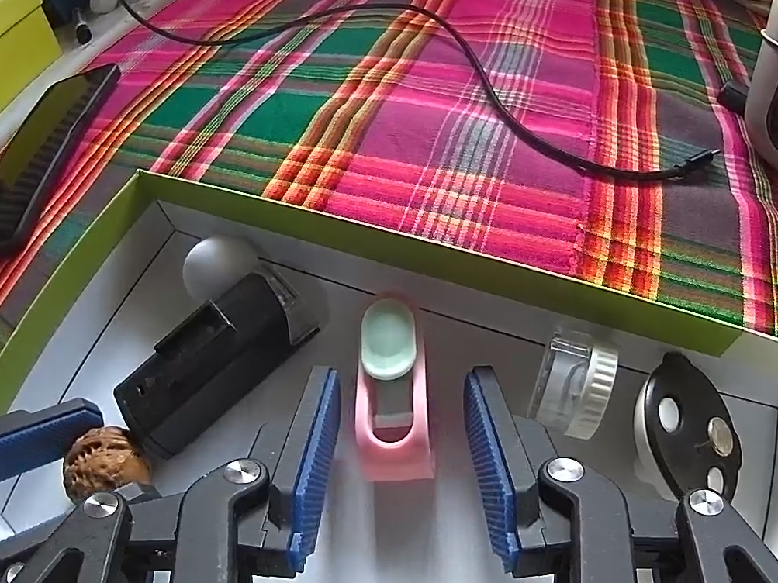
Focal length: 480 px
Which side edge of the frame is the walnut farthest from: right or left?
right
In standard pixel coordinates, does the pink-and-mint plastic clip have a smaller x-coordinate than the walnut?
no
